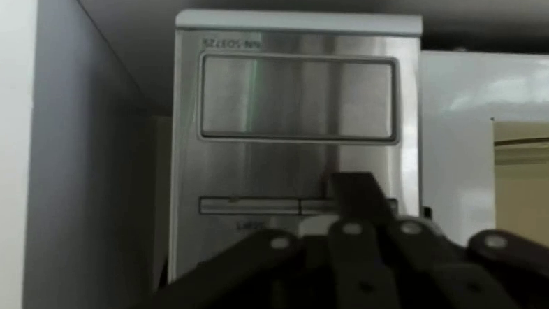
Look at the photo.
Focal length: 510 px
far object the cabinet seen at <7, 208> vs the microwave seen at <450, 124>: microwave
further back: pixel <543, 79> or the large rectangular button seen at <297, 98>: pixel <543, 79>
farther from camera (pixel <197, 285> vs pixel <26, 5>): pixel <26, 5>
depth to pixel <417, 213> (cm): 17.8
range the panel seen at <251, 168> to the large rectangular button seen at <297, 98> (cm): 2.8
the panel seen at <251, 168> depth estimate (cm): 17.2
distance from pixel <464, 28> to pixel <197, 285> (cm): 18.7
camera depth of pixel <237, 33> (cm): 17.2
